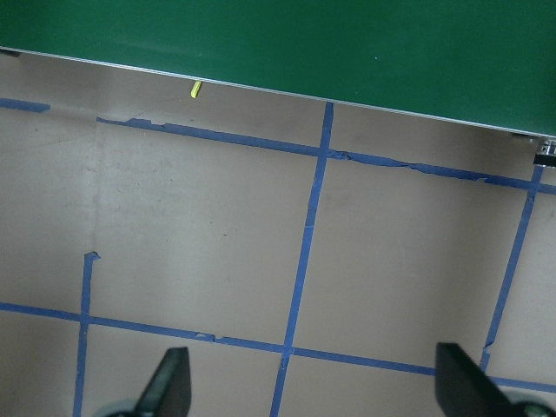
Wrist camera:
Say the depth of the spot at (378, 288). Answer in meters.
Approximately 0.474m.
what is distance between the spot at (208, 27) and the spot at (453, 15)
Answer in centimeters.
roughly 21.8cm
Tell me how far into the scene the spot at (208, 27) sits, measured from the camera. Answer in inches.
I'd estimate 14.1in.
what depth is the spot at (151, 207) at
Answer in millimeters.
Close to 459mm.
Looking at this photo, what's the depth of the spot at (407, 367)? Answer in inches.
Estimated at 19.4in.
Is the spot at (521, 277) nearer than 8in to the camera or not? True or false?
False.
